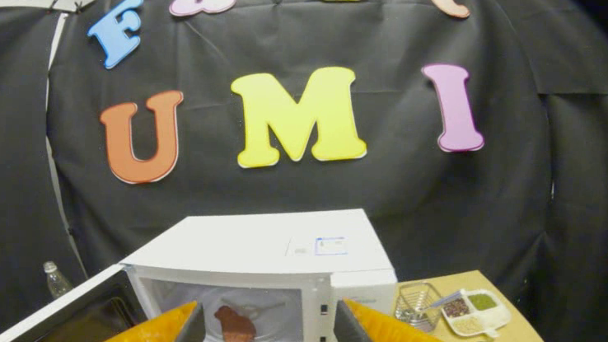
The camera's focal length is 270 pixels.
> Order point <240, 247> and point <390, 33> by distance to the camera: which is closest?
point <240, 247>
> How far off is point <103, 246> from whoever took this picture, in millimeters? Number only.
744
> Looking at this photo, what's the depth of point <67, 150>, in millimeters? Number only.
705
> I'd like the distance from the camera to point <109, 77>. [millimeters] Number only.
709
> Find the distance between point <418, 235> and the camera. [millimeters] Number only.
723
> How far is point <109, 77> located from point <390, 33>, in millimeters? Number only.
974
